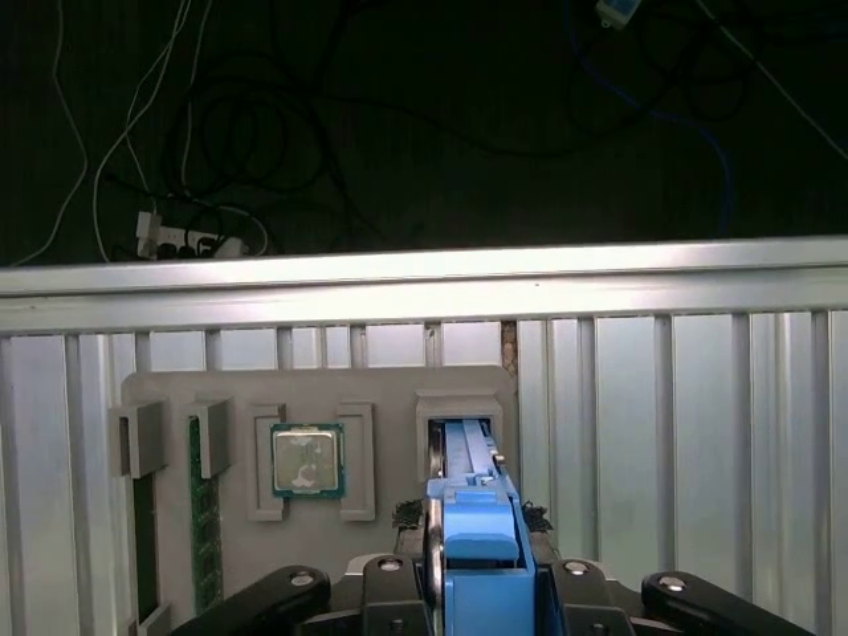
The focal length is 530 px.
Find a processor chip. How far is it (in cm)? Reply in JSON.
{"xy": [309, 461], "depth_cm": 26.1}
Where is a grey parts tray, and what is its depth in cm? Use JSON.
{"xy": [386, 390], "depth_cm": 27.0}
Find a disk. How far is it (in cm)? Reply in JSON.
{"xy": [476, 529], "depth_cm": 12.0}
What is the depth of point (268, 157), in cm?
111.2
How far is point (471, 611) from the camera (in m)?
0.115
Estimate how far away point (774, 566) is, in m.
0.271
